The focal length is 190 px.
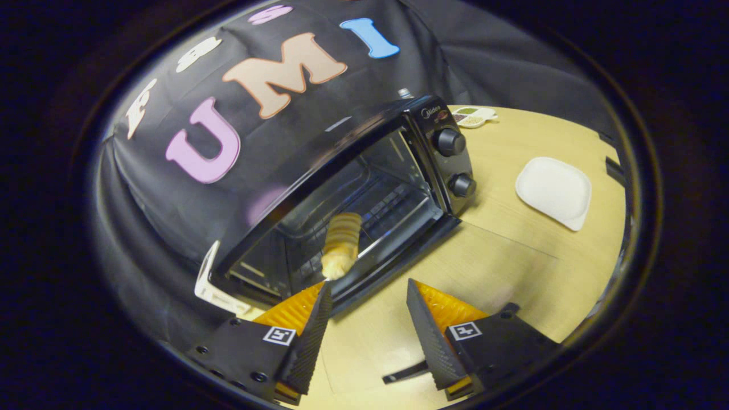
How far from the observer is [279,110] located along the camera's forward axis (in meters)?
0.482

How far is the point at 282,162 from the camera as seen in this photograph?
59.0 cm

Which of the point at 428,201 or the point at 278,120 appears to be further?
the point at 278,120

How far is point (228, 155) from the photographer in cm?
49.0

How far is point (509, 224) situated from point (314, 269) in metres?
0.310

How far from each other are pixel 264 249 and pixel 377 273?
16.9 centimetres

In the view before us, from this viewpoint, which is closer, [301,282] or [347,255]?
[347,255]

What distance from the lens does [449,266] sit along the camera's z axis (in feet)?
0.751

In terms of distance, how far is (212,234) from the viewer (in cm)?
59.5

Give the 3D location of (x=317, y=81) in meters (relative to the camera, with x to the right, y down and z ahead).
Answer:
(-0.178, -0.515, 0.468)

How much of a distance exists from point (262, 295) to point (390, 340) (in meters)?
0.176

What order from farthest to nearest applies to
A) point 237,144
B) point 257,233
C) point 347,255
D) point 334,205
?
point 237,144 → point 334,205 → point 347,255 → point 257,233

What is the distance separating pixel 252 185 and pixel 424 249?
634 millimetres

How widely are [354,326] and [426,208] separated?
23.0cm

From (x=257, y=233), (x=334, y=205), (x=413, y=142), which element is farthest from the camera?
(x=334, y=205)

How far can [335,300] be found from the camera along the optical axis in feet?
0.764

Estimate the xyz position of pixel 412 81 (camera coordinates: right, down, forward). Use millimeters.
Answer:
(181, -630, 581)

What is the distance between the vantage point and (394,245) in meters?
0.257

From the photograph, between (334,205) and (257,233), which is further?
(334,205)

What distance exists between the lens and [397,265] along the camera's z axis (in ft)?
0.795

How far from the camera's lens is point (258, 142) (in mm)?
515

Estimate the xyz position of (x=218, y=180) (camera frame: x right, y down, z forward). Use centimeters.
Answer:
(-55.7, -13.7, 51.5)

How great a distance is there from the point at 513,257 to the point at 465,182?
13.8 cm
